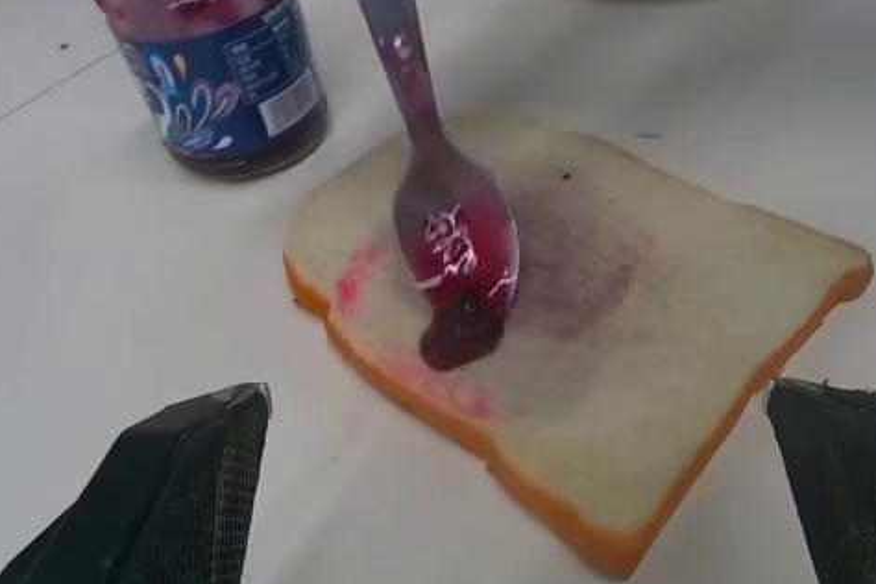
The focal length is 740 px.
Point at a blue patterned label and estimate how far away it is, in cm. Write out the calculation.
Pixel: (228, 93)
Opposite edges: (151, 107), (309, 62)
Apparent size = sqrt((309 - 151)^2 + (107 - 62)^2) = 164 px
Actual size: about 5.2 cm
Depth = focal length * actual size / apparent size = 740 * 5.2 / 164 = 23.5 cm
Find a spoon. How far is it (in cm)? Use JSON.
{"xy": [453, 217], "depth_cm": 16.6}
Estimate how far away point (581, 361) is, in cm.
17.5
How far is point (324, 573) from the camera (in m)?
0.162
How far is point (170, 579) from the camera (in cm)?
7.0
